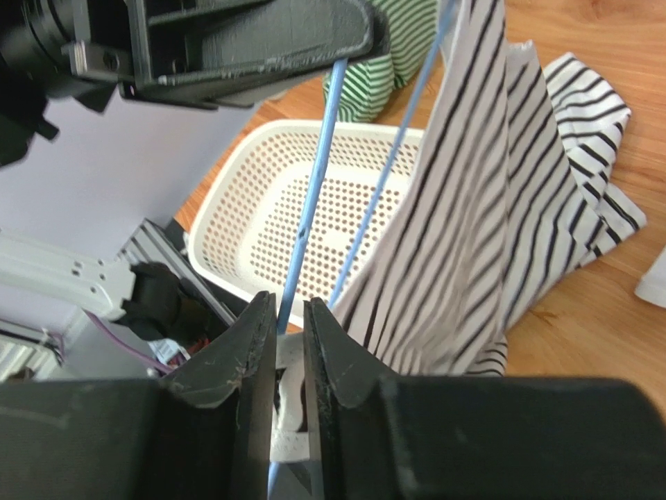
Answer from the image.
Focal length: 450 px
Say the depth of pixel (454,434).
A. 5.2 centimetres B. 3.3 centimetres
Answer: B.
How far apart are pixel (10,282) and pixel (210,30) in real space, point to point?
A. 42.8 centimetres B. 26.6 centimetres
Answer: A.
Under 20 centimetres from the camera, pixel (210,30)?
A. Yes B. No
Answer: A.
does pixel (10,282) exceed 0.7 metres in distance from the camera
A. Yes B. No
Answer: B.
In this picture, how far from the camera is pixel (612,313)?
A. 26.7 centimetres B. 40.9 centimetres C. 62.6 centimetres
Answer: B.
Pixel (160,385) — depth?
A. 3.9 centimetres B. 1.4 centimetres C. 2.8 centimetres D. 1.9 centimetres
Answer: A.
